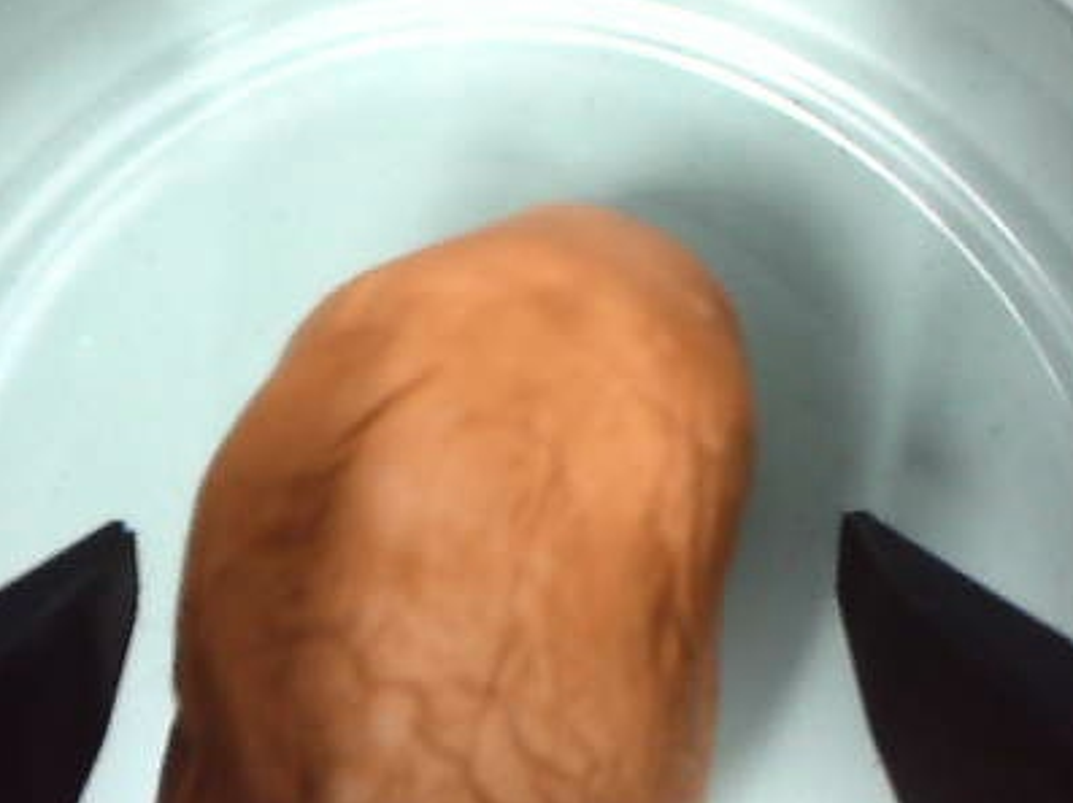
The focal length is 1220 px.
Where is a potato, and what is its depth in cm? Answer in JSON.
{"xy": [468, 512], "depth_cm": 9.8}
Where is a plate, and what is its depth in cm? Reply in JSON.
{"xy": [347, 28], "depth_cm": 16.0}
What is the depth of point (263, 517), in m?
0.10
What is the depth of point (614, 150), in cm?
15.5
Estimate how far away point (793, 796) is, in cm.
14.2
